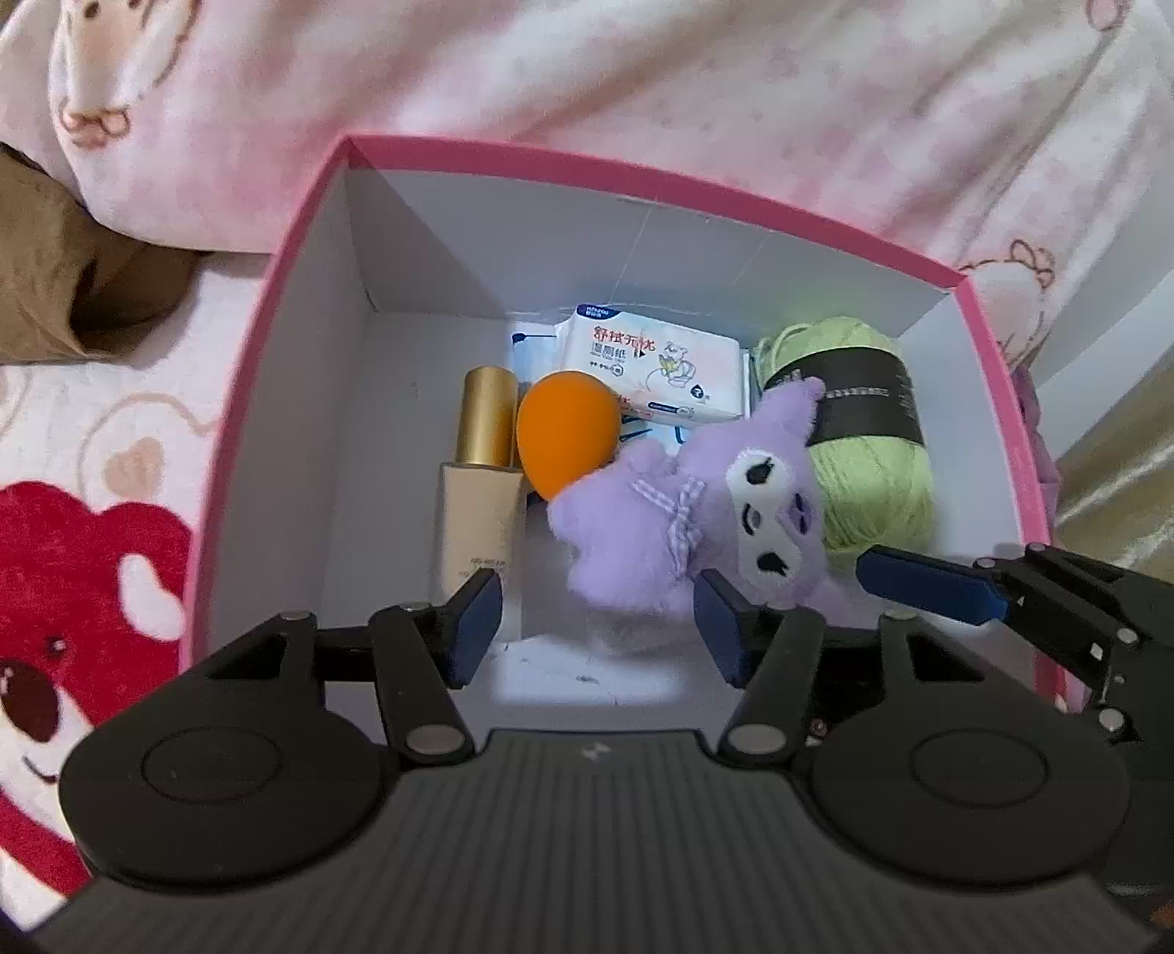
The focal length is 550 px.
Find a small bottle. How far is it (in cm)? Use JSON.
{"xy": [478, 508], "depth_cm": 19.0}
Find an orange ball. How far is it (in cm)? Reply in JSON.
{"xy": [569, 419], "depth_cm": 18.8}
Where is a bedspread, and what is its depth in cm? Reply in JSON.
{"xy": [996, 137], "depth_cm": 17.6}
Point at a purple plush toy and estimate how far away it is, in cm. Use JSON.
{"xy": [731, 505], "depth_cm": 17.5}
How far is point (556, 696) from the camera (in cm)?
20.4
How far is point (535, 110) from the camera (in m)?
0.179
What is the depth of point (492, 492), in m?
0.193
